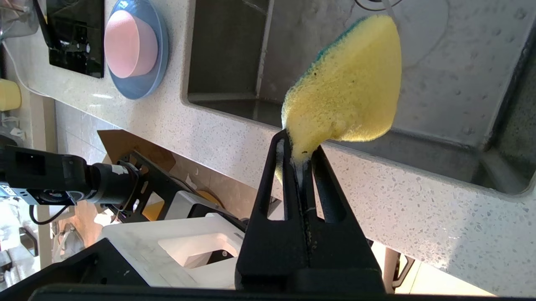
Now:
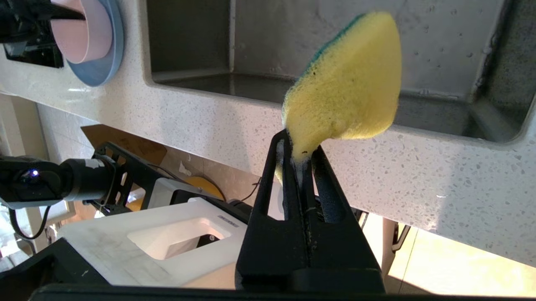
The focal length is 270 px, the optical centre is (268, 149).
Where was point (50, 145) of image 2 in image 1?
[60, 144]
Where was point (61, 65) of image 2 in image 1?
[101, 76]
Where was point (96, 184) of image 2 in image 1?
[119, 189]
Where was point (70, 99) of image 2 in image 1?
[103, 107]
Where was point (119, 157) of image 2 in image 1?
[143, 166]
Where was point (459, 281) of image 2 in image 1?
out of view
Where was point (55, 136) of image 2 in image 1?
[67, 136]
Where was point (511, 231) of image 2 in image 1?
[517, 277]
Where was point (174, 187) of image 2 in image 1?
[193, 200]
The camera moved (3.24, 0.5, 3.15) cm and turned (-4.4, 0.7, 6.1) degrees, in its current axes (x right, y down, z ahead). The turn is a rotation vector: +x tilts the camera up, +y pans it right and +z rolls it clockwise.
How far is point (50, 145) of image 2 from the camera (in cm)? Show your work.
Same point in image 1: (60, 144)
Lens distortion: small
Without the rotation = (60, 144) rotated by (4.4, -0.7, -6.1) degrees = (54, 146)
Parallax in x = 54 - 50 = 4 px, too small to triangulate
Depth ≈ 302.8 cm
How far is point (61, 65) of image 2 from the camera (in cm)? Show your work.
Same point in image 1: (101, 76)
Lens distortion: small
Without the rotation = (101, 76) rotated by (4.4, -0.7, -6.1) degrees = (85, 72)
Parallax in x = 85 - 61 = 24 px
Pixels from centre = 85 - 268 = -183 px
Depth = (focal length * move right - pixels from centre * move ahead) / parallax = (270 * 3.24 - (-183) * 3.15) / 24 = (874.8 - (-576.45)) / 24 = 1451.25 / 24 = 60.5 cm
